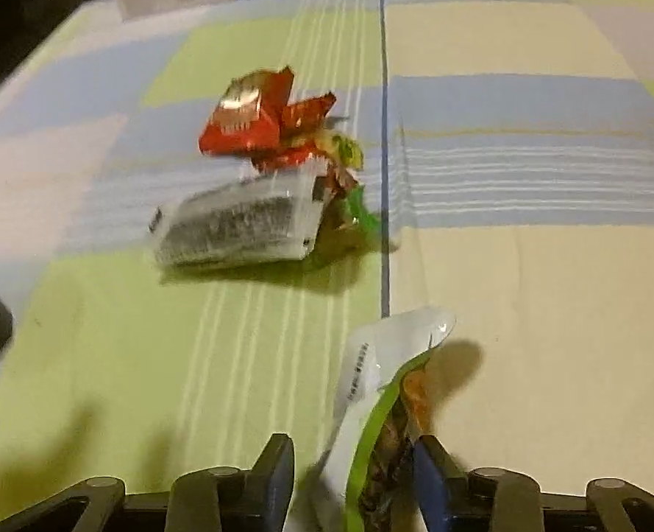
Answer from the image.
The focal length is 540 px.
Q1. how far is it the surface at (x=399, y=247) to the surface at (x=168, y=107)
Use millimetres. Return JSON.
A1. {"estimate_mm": 217}

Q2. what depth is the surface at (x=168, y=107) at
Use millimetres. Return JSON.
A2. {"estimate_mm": 364}

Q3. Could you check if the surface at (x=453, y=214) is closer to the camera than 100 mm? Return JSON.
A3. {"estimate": false}

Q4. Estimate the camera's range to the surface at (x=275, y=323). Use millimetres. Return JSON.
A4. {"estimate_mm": 218}

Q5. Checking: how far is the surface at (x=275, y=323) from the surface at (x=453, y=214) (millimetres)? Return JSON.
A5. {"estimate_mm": 94}

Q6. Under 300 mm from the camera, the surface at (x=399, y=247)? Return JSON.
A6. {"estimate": true}

